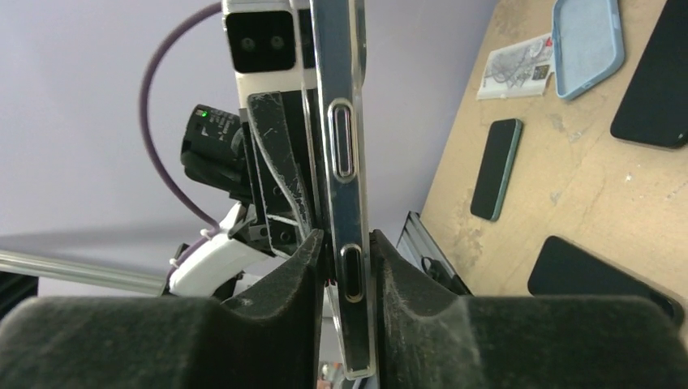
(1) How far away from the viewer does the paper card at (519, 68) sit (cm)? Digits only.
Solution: 50.5
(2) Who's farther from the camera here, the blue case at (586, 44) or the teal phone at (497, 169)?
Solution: teal phone
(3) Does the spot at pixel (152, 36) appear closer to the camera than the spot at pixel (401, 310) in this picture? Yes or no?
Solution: no
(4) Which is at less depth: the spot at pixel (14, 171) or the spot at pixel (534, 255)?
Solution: spot at pixel (534, 255)
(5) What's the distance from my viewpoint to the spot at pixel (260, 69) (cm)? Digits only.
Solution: 21.6
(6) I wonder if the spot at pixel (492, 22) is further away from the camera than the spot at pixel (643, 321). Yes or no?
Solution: yes
